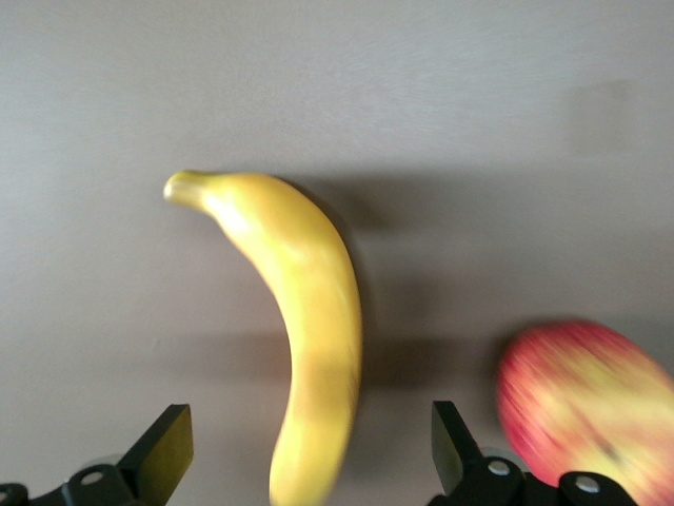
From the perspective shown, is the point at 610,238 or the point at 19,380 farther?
the point at 19,380

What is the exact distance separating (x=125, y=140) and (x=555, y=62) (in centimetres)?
20.5

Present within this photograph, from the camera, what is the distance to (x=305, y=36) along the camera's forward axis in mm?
182

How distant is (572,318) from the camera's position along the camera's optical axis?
20.1 centimetres

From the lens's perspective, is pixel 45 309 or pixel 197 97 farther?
pixel 45 309

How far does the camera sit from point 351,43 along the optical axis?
0.593 ft

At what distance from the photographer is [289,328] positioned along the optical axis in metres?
0.185

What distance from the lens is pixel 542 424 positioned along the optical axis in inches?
6.22

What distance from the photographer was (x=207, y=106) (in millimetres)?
197

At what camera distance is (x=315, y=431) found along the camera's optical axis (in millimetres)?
194

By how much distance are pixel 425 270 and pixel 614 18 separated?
13.1 cm

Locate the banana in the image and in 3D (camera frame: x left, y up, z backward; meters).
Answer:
(311, 336), at (0.013, -0.035, -0.181)

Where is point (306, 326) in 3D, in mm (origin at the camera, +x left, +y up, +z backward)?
(15, -30, -180)

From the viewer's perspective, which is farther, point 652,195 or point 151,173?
point 151,173

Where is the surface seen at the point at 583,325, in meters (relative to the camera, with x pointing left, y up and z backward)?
(-0.115, -0.032, -0.191)

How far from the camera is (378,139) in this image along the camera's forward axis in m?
0.190

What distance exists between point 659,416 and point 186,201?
0.705 ft

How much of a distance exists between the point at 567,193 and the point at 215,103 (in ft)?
0.559
